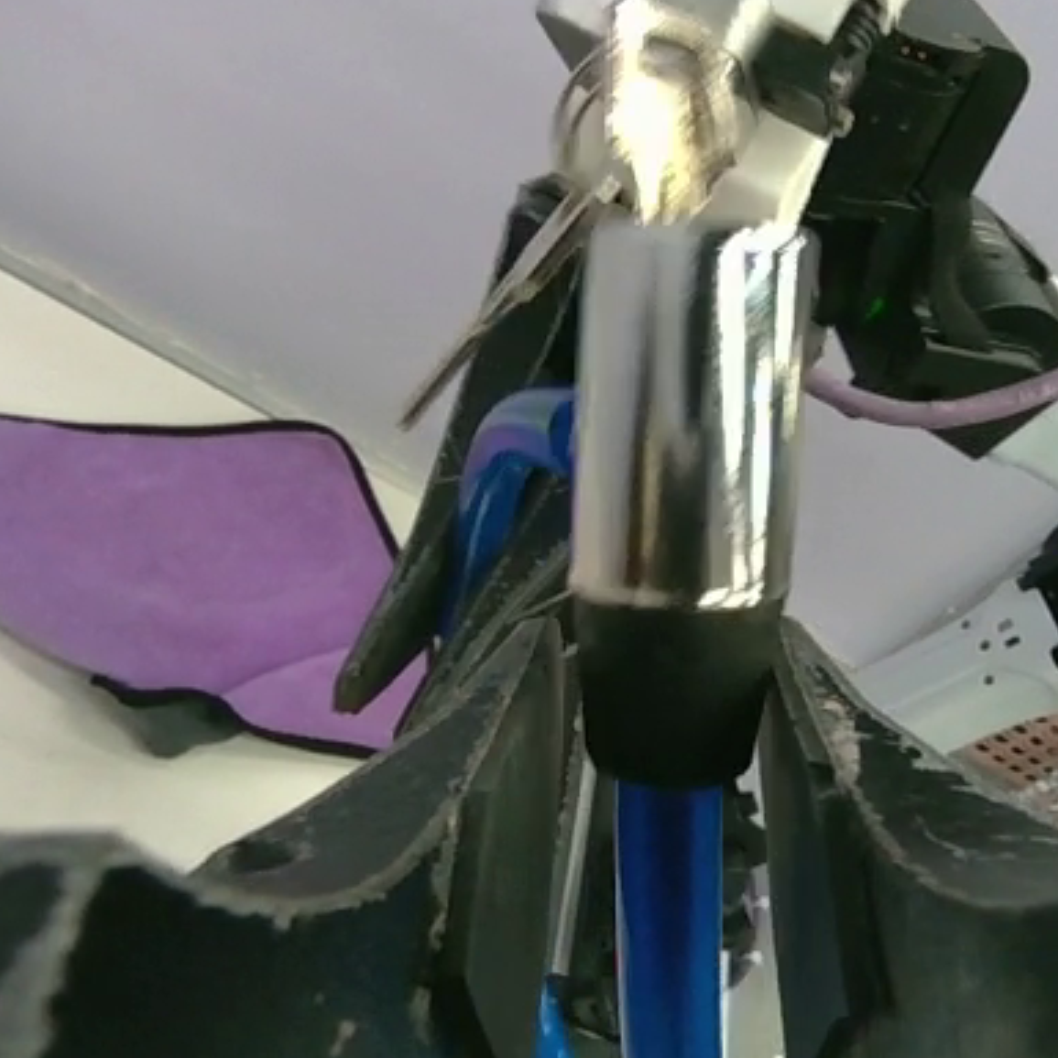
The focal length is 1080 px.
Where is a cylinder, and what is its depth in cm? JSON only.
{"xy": [696, 311], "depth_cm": 11.0}
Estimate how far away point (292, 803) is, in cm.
59.7
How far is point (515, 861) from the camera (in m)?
0.087
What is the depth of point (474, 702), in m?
0.106
